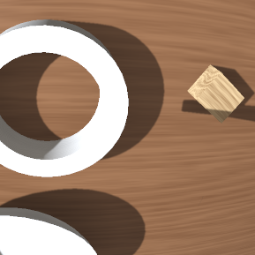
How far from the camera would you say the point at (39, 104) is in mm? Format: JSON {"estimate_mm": 189}
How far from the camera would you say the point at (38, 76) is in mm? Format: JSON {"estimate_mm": 179}
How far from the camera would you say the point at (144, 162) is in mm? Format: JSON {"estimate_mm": 235}
